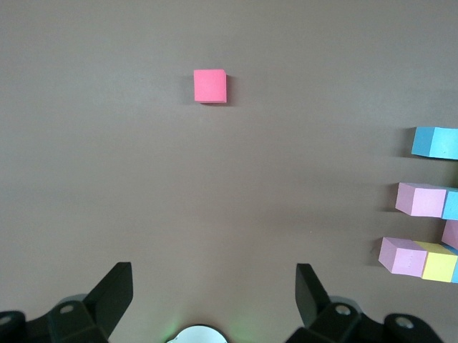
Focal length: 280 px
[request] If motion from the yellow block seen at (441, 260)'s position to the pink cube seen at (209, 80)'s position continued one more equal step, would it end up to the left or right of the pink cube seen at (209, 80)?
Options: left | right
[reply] left
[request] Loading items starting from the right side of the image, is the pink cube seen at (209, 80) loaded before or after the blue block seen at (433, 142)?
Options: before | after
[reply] after
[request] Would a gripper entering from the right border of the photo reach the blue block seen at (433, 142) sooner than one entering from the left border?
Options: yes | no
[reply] yes
